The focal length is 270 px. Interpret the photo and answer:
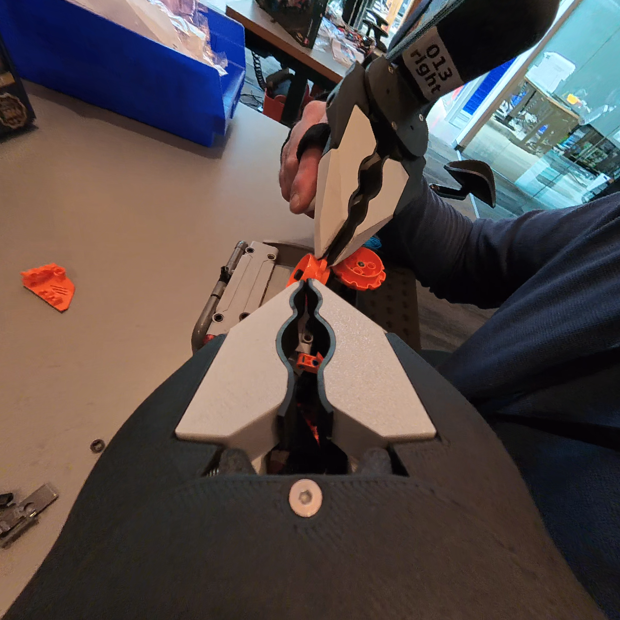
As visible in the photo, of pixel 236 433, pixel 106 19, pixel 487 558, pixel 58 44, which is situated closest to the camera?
pixel 487 558

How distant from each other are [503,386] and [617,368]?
0.08m

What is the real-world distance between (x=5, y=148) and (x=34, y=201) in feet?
0.27

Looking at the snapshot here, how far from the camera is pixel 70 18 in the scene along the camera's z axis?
284 millimetres

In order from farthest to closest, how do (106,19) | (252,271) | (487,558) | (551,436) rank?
(106,19), (551,436), (252,271), (487,558)

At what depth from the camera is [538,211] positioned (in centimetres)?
35.3

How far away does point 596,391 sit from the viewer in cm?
20.3

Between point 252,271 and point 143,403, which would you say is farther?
point 252,271

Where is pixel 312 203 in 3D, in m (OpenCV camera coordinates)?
(0.001, -0.074, 0.189)

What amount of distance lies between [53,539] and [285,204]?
0.40 metres

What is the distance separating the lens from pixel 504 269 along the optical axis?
35.6cm

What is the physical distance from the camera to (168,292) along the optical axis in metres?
0.26

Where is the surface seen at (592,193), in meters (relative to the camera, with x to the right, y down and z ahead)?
(3.376, -1.388, 3.288)

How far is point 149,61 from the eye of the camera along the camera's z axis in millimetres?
313

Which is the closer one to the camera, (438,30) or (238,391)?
(238,391)

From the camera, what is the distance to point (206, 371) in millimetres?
80

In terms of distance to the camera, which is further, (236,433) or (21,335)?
(21,335)

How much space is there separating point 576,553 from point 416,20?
3.26 metres

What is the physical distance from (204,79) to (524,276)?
0.46 meters

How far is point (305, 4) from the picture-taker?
46.37 inches

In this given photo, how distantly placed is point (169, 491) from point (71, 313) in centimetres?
24.2

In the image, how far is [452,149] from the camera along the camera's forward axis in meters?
3.66

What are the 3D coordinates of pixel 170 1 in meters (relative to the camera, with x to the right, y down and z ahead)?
(-0.205, -0.450, 0.394)
